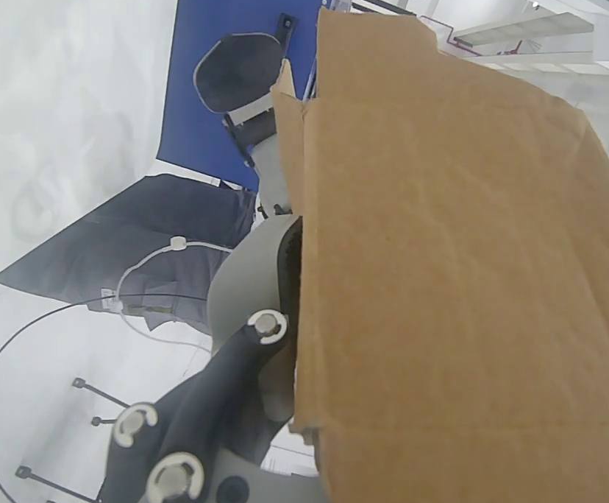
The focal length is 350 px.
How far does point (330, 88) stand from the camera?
0.102 meters

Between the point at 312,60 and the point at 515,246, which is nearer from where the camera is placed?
the point at 515,246

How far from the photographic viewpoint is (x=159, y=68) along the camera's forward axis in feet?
1.447

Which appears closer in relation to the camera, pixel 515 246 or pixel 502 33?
pixel 515 246

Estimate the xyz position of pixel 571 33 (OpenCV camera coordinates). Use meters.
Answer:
(4.493, -3.662, 5.498)

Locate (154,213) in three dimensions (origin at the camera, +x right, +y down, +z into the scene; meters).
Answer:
(-0.372, -0.095, 0.874)

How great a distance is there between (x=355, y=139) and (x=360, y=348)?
55 mm

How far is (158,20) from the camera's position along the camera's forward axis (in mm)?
397

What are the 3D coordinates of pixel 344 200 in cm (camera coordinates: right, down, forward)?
(1.0, -1.2, 8.4)

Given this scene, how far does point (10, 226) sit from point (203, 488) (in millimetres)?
319

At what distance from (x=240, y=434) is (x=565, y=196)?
0.096m

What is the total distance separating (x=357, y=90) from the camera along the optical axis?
102 mm

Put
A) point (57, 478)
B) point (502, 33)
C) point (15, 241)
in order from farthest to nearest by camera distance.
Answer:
point (502, 33), point (57, 478), point (15, 241)

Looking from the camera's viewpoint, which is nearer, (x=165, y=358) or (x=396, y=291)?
(x=396, y=291)

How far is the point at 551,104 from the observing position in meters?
0.100

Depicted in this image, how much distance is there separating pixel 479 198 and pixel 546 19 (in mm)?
7749

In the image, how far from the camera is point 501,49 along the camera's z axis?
6.754m

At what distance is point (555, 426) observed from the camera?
6.1cm

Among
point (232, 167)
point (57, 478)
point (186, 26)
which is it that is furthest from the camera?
point (57, 478)

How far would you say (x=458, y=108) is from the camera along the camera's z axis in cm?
9.9

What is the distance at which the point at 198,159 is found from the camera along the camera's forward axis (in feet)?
1.911

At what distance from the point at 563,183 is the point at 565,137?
0.016 metres
